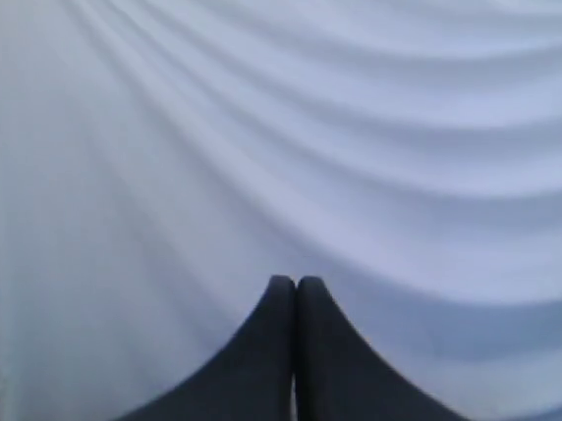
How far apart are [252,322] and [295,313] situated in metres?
0.011

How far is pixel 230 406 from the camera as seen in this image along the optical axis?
0.065m

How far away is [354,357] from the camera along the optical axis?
81mm

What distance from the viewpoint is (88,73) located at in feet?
1.312

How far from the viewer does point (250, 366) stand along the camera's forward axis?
7.8cm

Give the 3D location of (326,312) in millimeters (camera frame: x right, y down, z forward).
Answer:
(9, 21, 99)

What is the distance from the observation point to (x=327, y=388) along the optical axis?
7.1 cm

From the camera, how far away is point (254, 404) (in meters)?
0.065

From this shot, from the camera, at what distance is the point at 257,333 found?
9.0cm

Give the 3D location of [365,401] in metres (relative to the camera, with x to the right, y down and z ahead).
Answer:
(0.012, 0.026, 0.067)

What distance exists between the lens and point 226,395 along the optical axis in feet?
0.224

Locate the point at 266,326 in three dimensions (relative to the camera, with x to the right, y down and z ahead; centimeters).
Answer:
(-0.3, 2.2, 9.3)

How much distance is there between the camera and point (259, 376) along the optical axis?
7.5 centimetres
